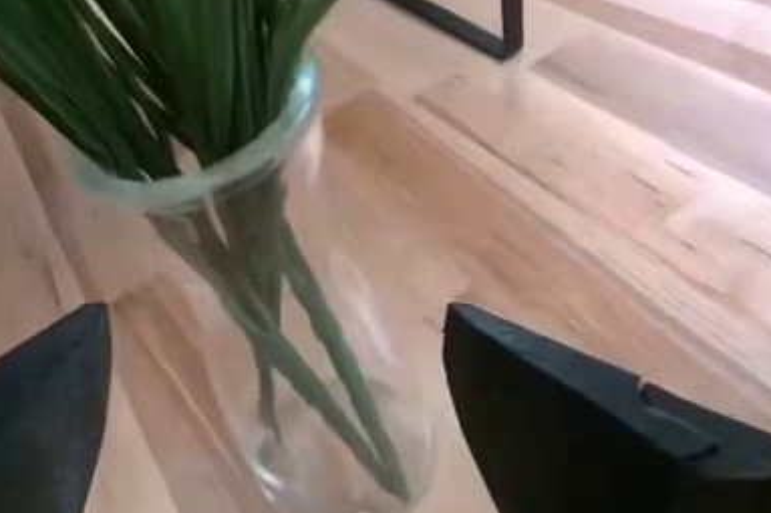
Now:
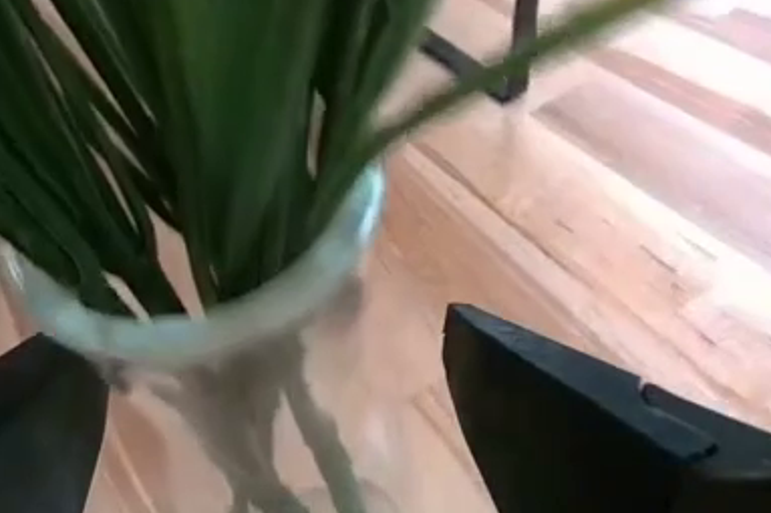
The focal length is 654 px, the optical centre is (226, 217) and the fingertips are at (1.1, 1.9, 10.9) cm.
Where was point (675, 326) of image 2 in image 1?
[659, 238]
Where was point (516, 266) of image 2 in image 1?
[515, 199]
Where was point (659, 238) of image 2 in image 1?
[645, 164]
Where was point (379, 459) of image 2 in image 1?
[381, 358]
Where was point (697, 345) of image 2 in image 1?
[678, 251]
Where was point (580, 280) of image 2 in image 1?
[573, 206]
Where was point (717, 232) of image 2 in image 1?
[697, 154]
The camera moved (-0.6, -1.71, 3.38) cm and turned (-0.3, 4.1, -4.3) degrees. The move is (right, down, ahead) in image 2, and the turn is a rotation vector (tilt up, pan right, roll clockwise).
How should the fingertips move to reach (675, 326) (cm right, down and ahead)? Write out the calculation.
Match in image 1: (659, 238)
Lens distortion: small
With the camera's turn undone = (659, 238) rotated by (0.3, -4.1, 4.3) degrees = (592, 263)
Disparity in x = 592 − 675 = -83 px
Pixels from centre = 592 − 226 = 366 px
Depth = (focal length × move right − pixels from centre × move ahead) ÷ disparity = (654 × (-0.6) − 366 × 3.38) ÷ (-83) = (-392.4 − 1237.08) ÷ (-83) = -1629.48 ÷ (-83) = 19.6 cm
Right of the camera = (x − centre x) × depth ÷ focal length = (675 − 226) × 19.6 ÷ 654 = 13.5 cm
Down from the camera = (y − centre y) × depth ÷ focal length = (326 − 217) × 19.6 ÷ 654 = 3.3 cm
From the fingertips = (right, down, depth) − fingertips = (13.5, 3.3, 19.6) − (1.1, 1.9, 10.9) = (12.4, 1.4, 8.7) cm
If I closed now, would that point be between the fingertips? no
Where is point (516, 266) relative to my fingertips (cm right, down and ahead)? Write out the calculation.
Match in image 1: (515, 199)
Lens distortion: small
With the camera's turn undone = (515, 199) rotated by (0.3, -4.1, 4.3) degrees = (461, 216)
Disparity in x = 461 − 516 = -55 px
Pixels from centre = 461 − 226 = 235 px
Depth = (focal length × move right − pixels from centre × move ahead) ÷ disparity = (654 × (-0.6) − 235 × 3.38) ÷ (-55) = (-392.4 − 794.3) ÷ (-55) = -1186.7 ÷ (-55) = 21.6 cm
Right of the camera = (x − centre x) × depth ÷ focal length = (516 − 226) × 21.6 ÷ 654 = 9.6 cm
Down from the camera = (y − centre y) × depth ÷ focal length = (266 − 217) × 21.6 ÷ 654 = 1.6 cm
From the fingertips = (right, down, depth) − fingertips = (9.6, 1.6, 21.6) − (1.1, 1.9, 10.9) = (8.5, -0.3, 10.7) cm
If I closed now, would that point be between the fingertips? no
